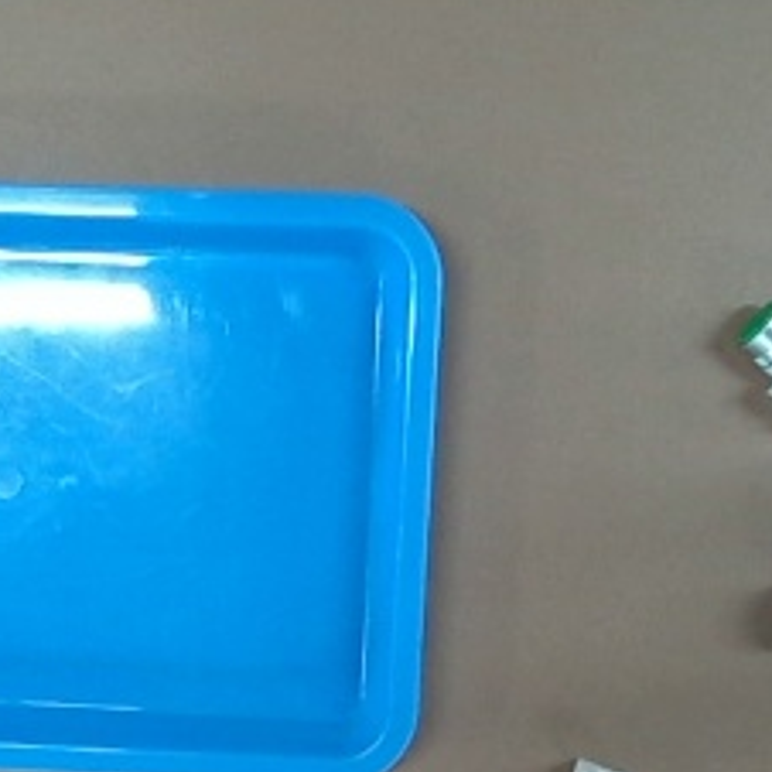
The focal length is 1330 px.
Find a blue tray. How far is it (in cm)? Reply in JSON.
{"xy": [66, 466], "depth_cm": 62.3}
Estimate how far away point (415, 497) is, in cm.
59.6
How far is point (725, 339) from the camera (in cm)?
59.9
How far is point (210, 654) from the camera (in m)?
0.632
